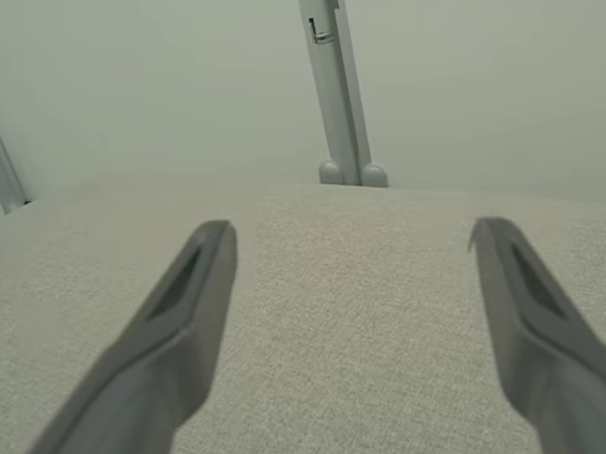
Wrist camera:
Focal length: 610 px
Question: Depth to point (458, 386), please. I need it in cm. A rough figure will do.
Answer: 26 centimeters

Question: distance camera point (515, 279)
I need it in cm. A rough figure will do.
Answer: 9 centimeters

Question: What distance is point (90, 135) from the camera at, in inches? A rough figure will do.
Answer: 45 inches

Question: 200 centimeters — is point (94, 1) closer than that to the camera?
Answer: yes

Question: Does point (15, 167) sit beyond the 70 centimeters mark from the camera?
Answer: yes

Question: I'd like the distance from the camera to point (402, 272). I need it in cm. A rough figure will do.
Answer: 36 centimeters

